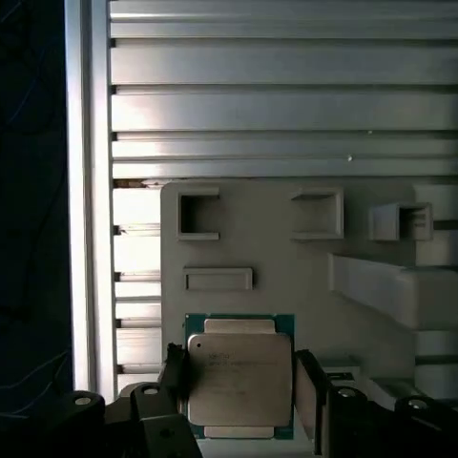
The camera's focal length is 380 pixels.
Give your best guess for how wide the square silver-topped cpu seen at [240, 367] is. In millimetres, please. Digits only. 39
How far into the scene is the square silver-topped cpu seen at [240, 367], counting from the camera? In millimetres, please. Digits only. 148
